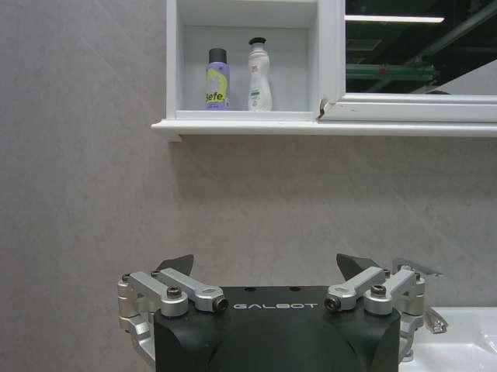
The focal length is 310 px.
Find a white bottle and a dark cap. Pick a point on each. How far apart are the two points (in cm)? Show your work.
White bottle: pixel (259, 94), depth ~ 57.4 cm
Dark cap: pixel (218, 54), depth ~ 56.2 cm
Difference across the image ~ 10.5 cm
Depth difference = 57.4 - 56.2 = 1.2 cm
Total distance = sqrt(difference across the image**2 + depth difference**2) = sqrt(10.5**2 + 1.2**2) = 10.6 cm
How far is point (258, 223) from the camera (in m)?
0.66
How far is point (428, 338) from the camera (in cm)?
63.0
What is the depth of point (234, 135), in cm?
65.1
